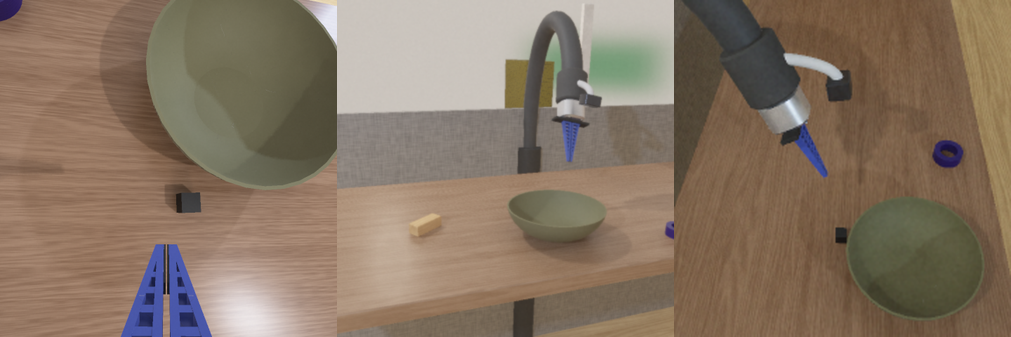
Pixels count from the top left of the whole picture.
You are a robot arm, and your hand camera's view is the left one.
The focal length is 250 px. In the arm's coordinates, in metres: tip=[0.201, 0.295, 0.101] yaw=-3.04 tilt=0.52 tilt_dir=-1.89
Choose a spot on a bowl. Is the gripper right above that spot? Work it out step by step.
Bowl: at (249, 89)
Where the gripper would land: (139, 232)
Error right in the picture ~ 0.116 m
Error up in the picture ~ 0.148 m
Picture right, in the arm's axes = (cos(yaw), sin(yaw)) = (cos(-3.04), sin(-3.04)) = (-0.995, -0.101)
Picture up, in the arm's axes = (-sin(yaw), cos(yaw)) = (0.101, -0.995)
Move = error right * picture right + error up * picture up = 0.116 * (-0.995, -0.101) + 0.148 * (0.101, -0.995) = (-0.100, -0.159) m
New position = tip + move = (0.201, 0.295) + (-0.100, -0.159) = (0.101, 0.136) m
Distance to move = sqrt((-0.100)**2 + (-0.159)**2) = 0.188 m
Lined up (within 0.02 m)? 0.188 >= 0.02, so no
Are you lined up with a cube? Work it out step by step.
Cube: at (188, 202)
Where the gripper would land: (139, 232)
Error right in the picture ~ 0.041 m
Error up in the picture ~ 0.026 m
Picture right, in the arm's axes = (cos(yaw), sin(yaw)) = (cos(-3.04), sin(-3.04)) = (-0.995, -0.101)
Picture up, in the arm's axes = (-sin(yaw), cos(yaw)) = (0.101, -0.995)
Move = error right * picture right + error up * picture up = 0.041 * (-0.995, -0.101) + 0.026 * (0.101, -0.995) = (-0.038, -0.030) m
New position = tip + move = (0.201, 0.295) + (-0.038, -0.030) = (0.163, 0.265) m
Distance to move = sqrt((-0.038)**2 + (-0.030)**2) = 0.048 m
Lined up (within 0.02 m)? 0.048 >= 0.02, so no
